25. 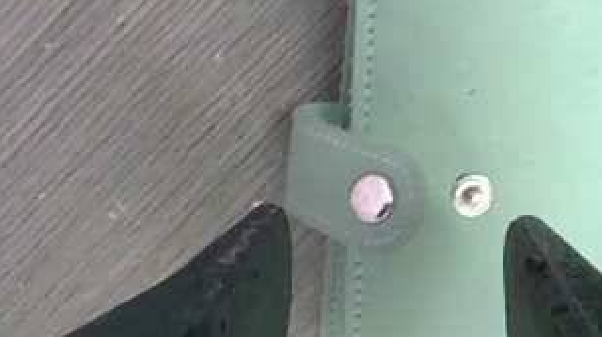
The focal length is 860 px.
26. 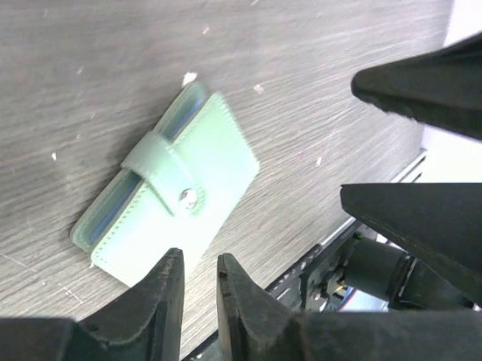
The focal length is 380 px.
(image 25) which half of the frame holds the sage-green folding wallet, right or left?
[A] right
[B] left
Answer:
A
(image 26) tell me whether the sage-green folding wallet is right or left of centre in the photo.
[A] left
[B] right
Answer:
A
